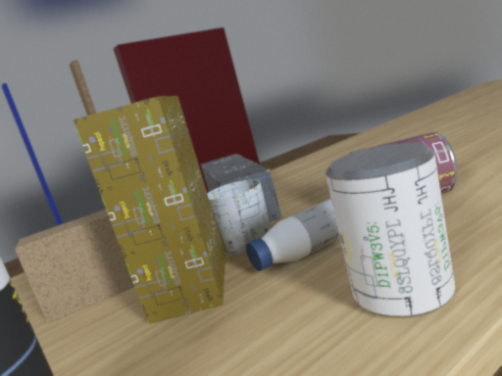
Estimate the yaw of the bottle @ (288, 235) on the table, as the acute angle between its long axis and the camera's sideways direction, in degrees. 28°
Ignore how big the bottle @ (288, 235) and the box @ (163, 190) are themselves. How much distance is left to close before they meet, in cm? 2.9 centimeters
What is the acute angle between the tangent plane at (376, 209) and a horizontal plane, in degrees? 90°
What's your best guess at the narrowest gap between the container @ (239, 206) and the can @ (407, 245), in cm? 15.1 centimeters
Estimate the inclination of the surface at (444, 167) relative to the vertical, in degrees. 4°
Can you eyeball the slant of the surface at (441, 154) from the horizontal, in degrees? 61°
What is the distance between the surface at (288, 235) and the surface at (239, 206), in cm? 8.1 centimeters
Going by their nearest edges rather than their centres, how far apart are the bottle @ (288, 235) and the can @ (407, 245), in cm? 6.9 centimeters
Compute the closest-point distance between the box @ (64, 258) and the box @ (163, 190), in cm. 0.4 centimeters
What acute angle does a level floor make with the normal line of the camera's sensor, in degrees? 13°
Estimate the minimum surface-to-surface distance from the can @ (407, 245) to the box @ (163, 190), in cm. 11.7 centimeters
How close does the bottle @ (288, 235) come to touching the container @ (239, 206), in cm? 4.0 centimeters
